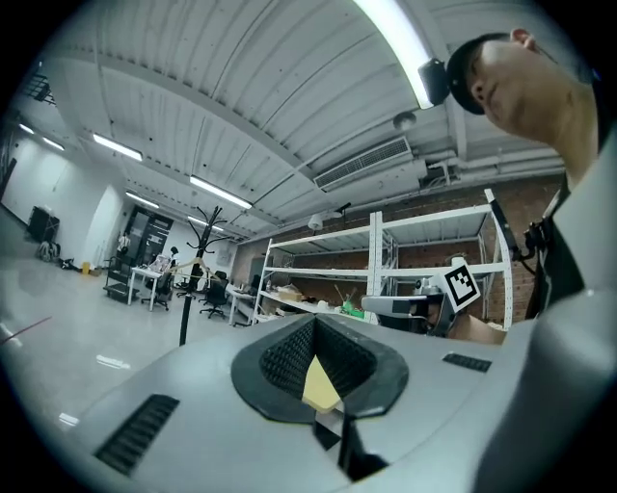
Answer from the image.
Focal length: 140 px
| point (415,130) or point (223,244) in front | Point (415,130). |
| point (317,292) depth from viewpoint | 2.35 m. |
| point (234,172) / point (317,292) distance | 2.57 m. |
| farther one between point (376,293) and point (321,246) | Point (321,246). |
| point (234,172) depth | 2.30 m. |
